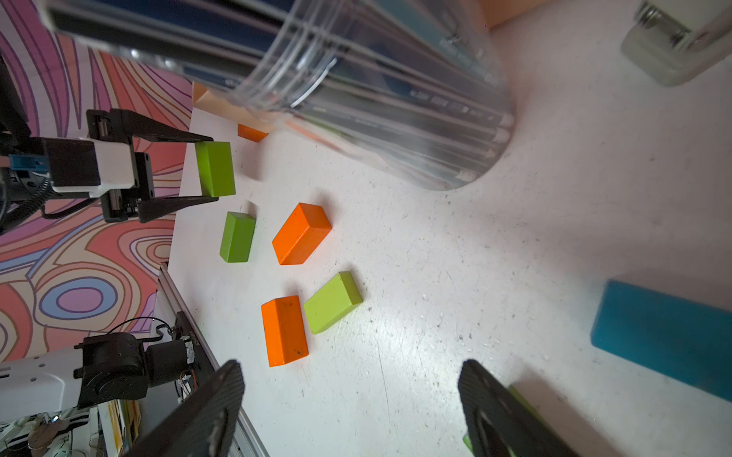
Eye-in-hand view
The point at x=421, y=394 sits 185 mm from the camera.
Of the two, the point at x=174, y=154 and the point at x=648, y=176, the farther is the point at x=174, y=154.
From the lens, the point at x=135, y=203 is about 301 mm away.
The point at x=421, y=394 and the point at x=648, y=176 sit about 175 mm from each other.
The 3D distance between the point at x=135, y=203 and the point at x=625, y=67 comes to 432 mm.
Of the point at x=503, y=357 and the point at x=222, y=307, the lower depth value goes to the point at x=503, y=357.
